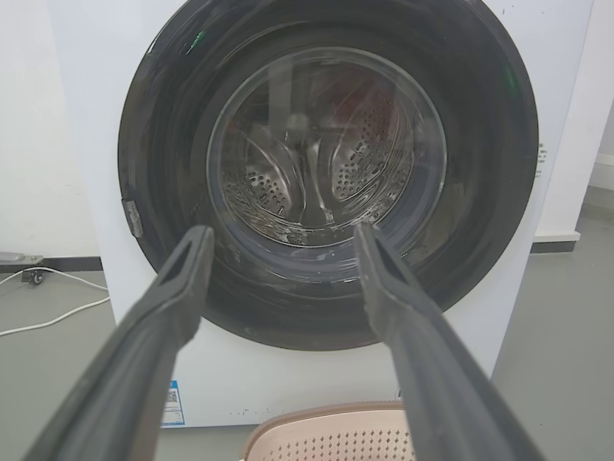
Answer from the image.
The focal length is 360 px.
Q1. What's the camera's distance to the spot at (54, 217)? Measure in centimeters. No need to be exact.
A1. 105

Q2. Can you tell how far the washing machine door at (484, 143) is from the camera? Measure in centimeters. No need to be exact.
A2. 43

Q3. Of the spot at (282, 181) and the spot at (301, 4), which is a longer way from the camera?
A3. spot at (282, 181)

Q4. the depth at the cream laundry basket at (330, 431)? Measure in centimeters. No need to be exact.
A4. 55

